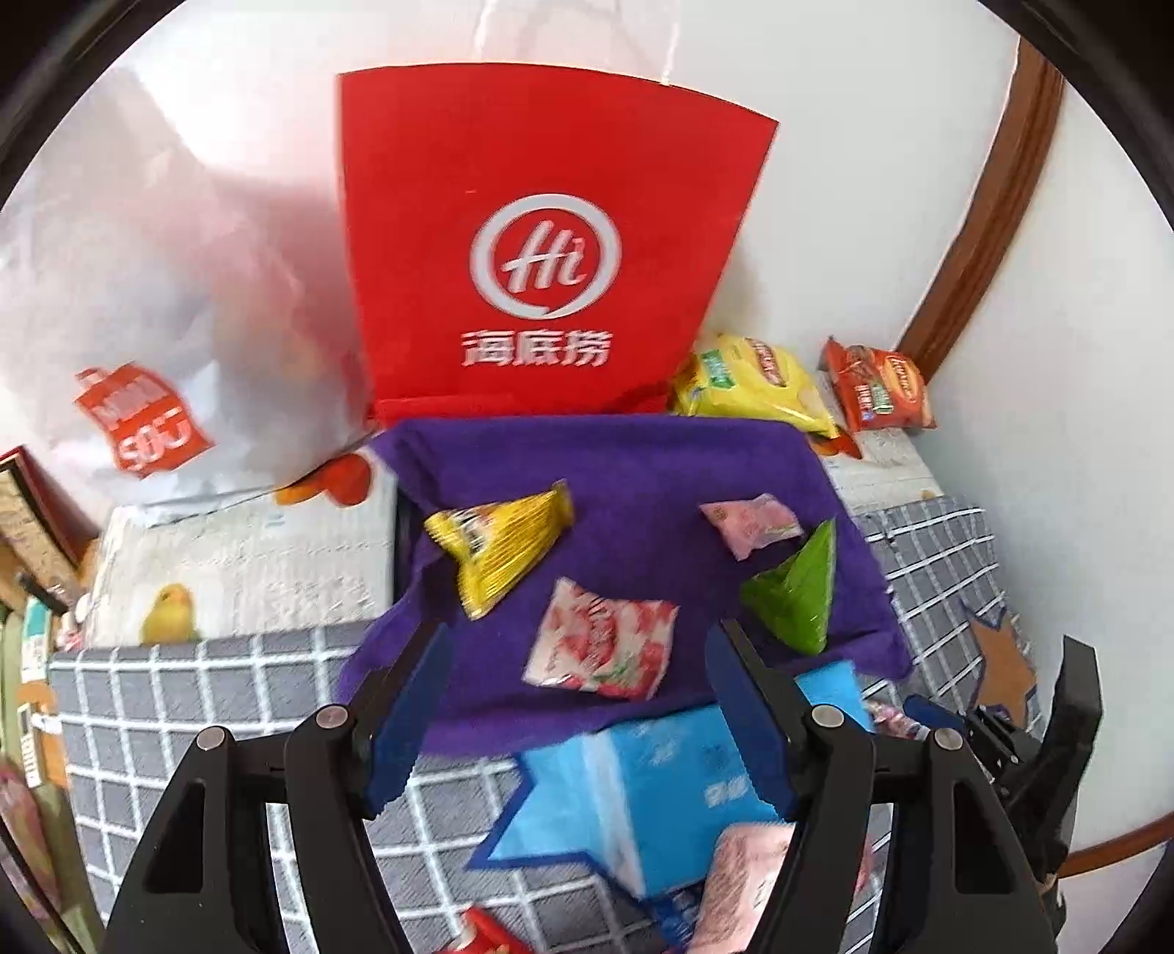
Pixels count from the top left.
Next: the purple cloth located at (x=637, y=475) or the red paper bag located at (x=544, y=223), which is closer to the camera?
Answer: The red paper bag
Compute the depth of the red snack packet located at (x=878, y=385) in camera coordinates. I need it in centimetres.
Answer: Roughly 44.4 cm
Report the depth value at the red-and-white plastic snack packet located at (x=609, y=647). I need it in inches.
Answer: Roughly 9.4 in
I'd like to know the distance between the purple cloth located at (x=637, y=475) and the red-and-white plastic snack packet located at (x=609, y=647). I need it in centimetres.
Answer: Roughly 14.8 cm
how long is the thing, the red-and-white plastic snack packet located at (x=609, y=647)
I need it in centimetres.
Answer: Roughly 7.5 cm
